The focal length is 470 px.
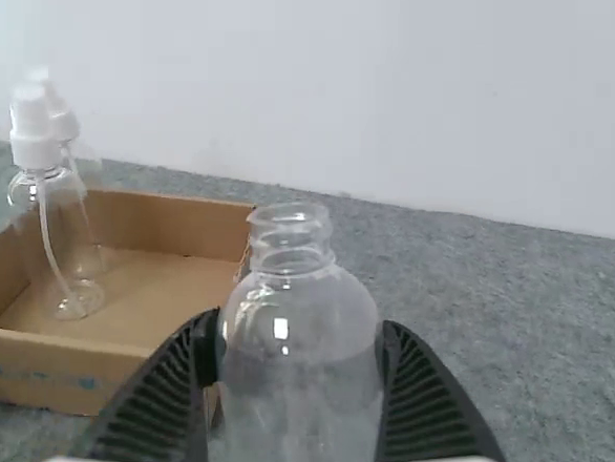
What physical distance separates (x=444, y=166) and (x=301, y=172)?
155mm

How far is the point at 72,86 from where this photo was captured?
20.56 inches

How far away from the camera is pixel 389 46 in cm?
44.6

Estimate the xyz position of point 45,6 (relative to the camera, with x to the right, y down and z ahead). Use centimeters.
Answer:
(-26.2, -22.5, 48.1)

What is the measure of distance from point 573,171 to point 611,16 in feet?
0.48

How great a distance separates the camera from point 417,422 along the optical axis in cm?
9.0

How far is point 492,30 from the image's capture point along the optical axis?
1.363ft

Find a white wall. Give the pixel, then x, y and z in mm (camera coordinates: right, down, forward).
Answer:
[393, 85], at (84, -143, 466)

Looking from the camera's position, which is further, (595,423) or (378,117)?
(378,117)

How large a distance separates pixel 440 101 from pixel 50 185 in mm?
348

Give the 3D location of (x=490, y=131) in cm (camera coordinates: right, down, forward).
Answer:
(18.2, -9.9, 46.8)

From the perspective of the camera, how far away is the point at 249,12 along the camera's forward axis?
0.45m

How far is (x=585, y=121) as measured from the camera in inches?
17.33

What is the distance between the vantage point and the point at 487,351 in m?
0.36

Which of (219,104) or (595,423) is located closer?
(595,423)

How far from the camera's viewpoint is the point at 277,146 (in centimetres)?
52.0

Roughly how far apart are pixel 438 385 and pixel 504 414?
255 mm
